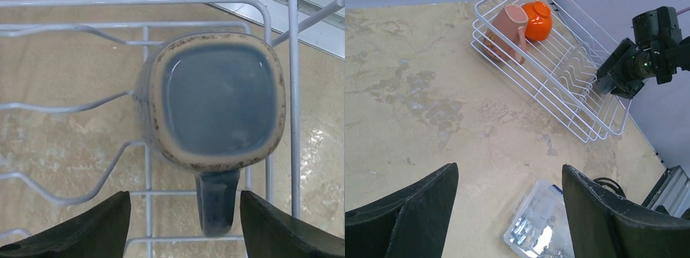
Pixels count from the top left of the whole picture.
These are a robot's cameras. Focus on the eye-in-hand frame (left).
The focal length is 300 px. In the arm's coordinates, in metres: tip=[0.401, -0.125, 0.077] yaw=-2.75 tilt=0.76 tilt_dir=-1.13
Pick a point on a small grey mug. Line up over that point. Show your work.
Small grey mug: pixel (213, 101)
Where the gripper would land: (186, 176)
Offset right in the image ≈ 0.014 m
Offset up in the image ≈ 0.042 m
Image right, in the arm's axes = (cos(yaw), sin(yaw)) = (cos(-2.75), sin(-2.75)) = (-0.924, -0.382)
Image up, in the arm's axes = (-sin(yaw), cos(yaw)) = (0.382, -0.924)
Move = offset right × image right + offset up × image up = 0.014 × (-0.924, -0.382) + 0.042 × (0.382, -0.924) = (0.003, -0.044) m
Goal = tip + move = (0.401, -0.125) + (0.003, -0.044) = (0.404, -0.169) m
Length of the move = √(0.003² + (-0.044)²) = 0.044 m
Lined up already (within 0.02 m)? 0.044 ≥ 0.02, so no
